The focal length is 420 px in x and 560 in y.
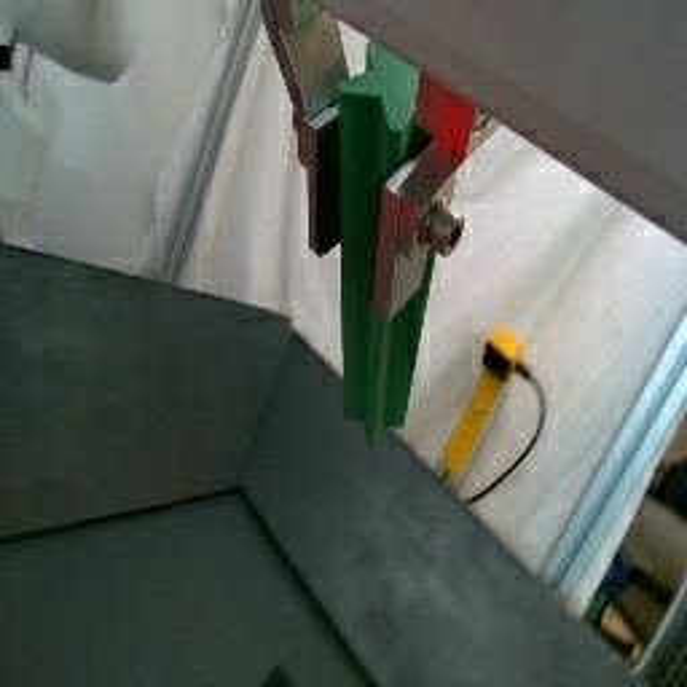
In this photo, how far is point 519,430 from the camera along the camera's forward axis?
2.038 ft

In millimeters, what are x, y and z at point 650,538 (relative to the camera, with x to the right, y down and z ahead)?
(1520, 693, 2005)

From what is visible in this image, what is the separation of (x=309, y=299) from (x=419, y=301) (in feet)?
2.27

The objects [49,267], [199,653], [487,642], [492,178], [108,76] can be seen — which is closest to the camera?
[199,653]

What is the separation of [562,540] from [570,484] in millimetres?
60

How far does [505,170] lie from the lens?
66.1 centimetres

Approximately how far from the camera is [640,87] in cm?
5.7

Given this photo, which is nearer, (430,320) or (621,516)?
(621,516)

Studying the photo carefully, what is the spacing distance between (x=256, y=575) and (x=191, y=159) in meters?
0.79

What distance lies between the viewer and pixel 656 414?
0.52 m

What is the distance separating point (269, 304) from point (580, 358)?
571 millimetres

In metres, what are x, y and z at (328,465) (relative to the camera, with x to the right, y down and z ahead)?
(-0.009, 0.128, 0.602)

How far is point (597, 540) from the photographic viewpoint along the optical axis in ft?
1.73

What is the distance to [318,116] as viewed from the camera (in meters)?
0.12

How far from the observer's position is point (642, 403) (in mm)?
526

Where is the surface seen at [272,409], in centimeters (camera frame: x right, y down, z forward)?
(-9.8, 7.3, 65.7)

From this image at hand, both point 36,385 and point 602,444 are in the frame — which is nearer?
point 36,385

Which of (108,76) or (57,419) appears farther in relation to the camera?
(108,76)

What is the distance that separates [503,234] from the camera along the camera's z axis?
654 mm

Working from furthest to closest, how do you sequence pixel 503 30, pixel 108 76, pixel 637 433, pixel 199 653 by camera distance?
pixel 108 76
pixel 637 433
pixel 199 653
pixel 503 30

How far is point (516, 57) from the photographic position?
2.56 inches

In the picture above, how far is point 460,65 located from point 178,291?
0.54 m

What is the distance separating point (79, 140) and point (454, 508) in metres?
0.94
